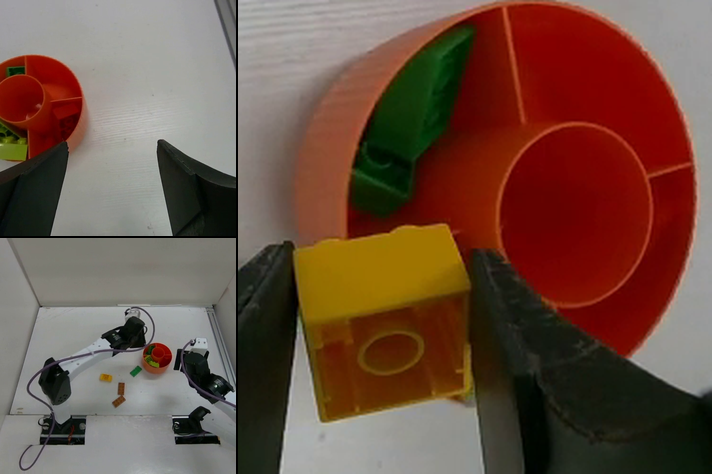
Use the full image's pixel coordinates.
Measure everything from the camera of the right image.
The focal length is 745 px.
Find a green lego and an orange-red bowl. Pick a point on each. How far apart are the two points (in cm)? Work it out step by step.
Green lego: pixel (415, 112), depth ≈ 26.7 cm
Orange-red bowl: pixel (332, 158), depth ≈ 25.5 cm
Gap across the image ≈ 3.3 cm
Depth gap = 26.7 - 25.5 = 1.2 cm
Distance = sqrt(gap across the image^2 + depth gap^2) = sqrt(3.3^2 + 1.2^2) = 3.5 cm
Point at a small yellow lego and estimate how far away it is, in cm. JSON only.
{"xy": [382, 325], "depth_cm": 13.8}
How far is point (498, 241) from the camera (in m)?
0.231
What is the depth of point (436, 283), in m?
0.138
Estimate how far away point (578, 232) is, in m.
0.277
